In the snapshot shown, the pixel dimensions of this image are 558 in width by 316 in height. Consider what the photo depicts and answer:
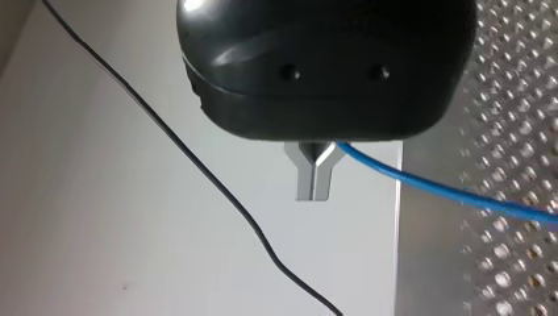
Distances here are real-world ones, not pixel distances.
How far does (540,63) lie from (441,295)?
0.207m

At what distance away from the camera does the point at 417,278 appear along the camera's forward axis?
297 mm

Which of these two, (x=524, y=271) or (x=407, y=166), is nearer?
(x=524, y=271)

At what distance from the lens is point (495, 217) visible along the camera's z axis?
295mm

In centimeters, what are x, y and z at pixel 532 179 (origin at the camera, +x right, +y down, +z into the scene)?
(18.3, 0.7, 29.6)

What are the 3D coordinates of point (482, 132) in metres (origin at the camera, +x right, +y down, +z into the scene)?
(0.161, -0.031, 0.324)

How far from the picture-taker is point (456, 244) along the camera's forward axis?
297mm

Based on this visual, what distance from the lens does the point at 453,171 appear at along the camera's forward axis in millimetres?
320

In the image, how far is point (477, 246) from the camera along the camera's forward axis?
0.291 metres

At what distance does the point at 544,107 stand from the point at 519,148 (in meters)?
0.040

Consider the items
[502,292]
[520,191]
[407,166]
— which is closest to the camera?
[502,292]

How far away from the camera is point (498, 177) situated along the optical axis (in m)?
0.306

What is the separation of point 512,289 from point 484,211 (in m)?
0.057

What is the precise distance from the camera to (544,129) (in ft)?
1.009

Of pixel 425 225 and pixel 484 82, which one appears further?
pixel 484 82

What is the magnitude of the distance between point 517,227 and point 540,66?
13.9 centimetres

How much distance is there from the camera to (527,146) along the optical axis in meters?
0.307

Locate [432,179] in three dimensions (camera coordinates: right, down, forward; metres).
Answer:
(0.120, 0.007, 0.324)

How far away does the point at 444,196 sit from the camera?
314 mm

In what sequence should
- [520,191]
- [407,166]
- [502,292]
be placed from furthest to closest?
[407,166] → [520,191] → [502,292]

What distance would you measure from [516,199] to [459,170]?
0.044m
